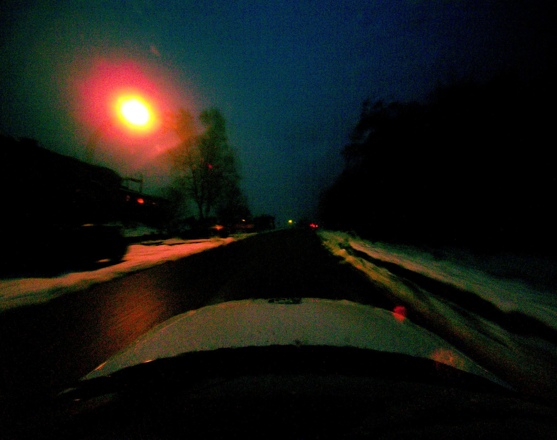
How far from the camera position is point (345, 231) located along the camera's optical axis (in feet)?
70.7

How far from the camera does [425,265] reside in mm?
5653

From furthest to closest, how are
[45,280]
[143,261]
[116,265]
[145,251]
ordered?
[145,251], [143,261], [116,265], [45,280]

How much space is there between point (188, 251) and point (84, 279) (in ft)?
15.9

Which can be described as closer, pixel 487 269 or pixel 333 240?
pixel 487 269

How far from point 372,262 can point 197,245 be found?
9938 millimetres

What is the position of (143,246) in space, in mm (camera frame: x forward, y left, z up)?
(13653, 9125, -1803)

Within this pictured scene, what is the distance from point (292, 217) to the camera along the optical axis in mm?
63583

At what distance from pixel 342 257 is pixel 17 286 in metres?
9.19

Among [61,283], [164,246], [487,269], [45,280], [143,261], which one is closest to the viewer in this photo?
[61,283]

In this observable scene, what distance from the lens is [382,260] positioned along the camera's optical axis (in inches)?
286

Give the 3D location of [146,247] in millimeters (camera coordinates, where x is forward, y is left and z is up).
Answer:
(13379, 8714, -1803)

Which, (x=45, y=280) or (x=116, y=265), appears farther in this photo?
(x=116, y=265)

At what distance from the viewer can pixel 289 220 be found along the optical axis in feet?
209

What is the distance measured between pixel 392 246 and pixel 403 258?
5.51 metres

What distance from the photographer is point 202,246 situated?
12.1m

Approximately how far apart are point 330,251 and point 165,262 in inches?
283

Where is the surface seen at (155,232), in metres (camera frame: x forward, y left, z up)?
(18.29, 11.17, -1.22)

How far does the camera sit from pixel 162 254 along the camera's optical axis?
9.15m

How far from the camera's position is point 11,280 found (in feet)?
18.2

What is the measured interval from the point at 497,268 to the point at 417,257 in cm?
270

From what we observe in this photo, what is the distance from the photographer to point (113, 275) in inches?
231

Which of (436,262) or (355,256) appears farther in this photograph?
(355,256)
